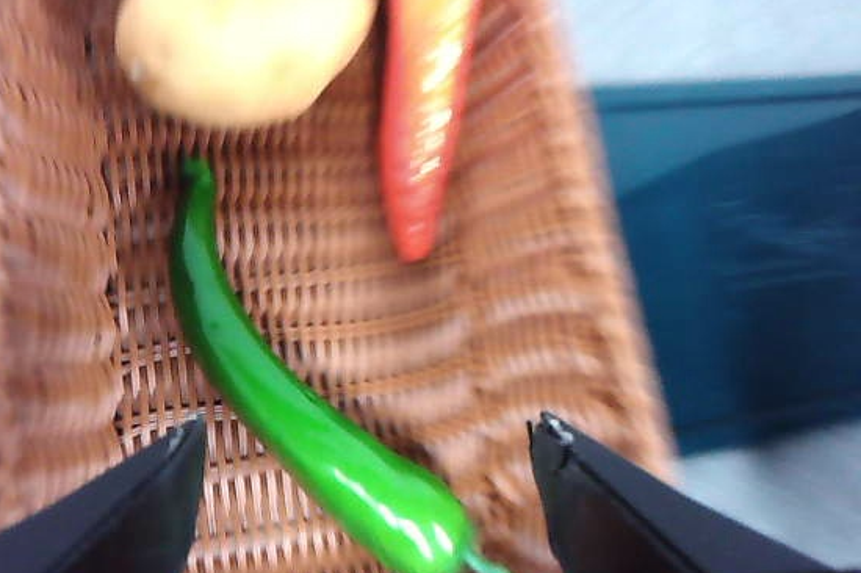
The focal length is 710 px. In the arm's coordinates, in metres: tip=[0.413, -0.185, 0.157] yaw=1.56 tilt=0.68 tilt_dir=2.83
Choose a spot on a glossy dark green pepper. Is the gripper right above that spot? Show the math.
Glossy dark green pepper: at (396, 509)
Spot straight below the gripper: (298, 483)
Gap right in the image ≈ 0.029 m
Gap up in the image ≈ -0.008 m
Image right, in the arm's axes = (cos(yaw), sin(yaw)) = (cos(1.56), sin(1.56)) = (0.011, 1.000)
Image up, in the arm's axes = (-sin(yaw), cos(yaw)) = (-1.000, 0.011)
Move = gap right × image right + gap up × image up = 0.029 × (0.011, 1.000) + (-0.008) × (-1.000, 0.011) = (0.008, 0.029) m
Target = tip + move = (0.413, -0.185) + (0.008, 0.029) = (0.421, -0.156) m
Distance to move = √(0.008² + 0.029²) = 0.030 m
Lined up (within 0.02 m)? 0.030 ≥ 0.02, so no
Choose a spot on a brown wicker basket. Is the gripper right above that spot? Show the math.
Brown wicker basket: at (445, 349)
Spot straight below the gripper: (298, 483)
Gap right in the image ≈ 0.057 m
Gap up in the image ≈ 0.049 m
Image right, in the arm's axes = (cos(yaw), sin(yaw)) = (cos(1.56), sin(1.56)) = (0.011, 1.000)
Image up, in the arm's axes = (-sin(yaw), cos(yaw)) = (-1.000, 0.011)
Move = gap right × image right + gap up × image up = 0.057 × (0.011, 1.000) + 0.049 × (-1.000, 0.011) = (-0.048, 0.058) m
Target = tip + move = (0.413, -0.185) + (-0.048, 0.058) = (0.365, -0.127) m
Distance to move = √((-0.048)² + 0.058²) = 0.075 m
Lined up (within 0.02 m)? 0.075 ≥ 0.02, so no
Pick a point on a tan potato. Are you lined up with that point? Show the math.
Tan potato: at (240, 19)
Spot straight below the gripper: (298, 483)
Gap right in the image ≈ -0.025 m
Gap up in the image ≈ 0.136 m
Image right, in the arm's axes = (cos(yaw), sin(yaw)) = (cos(1.56), sin(1.56)) = (0.011, 1.000)
Image up, in the arm's axes = (-sin(yaw), cos(yaw)) = (-1.000, 0.011)
Move = gap right × image right + gap up × image up = -0.025 × (0.011, 1.000) + 0.136 × (-1.000, 0.011) = (-0.136, -0.024) m
Target = tip + move = (0.413, -0.185) + (-0.136, -0.024) = (0.277, -0.209) m
Distance to move = √((-0.136)² + (-0.024)²) = 0.138 m
Lined up (within 0.02 m)? 0.138 ≥ 0.02, so no
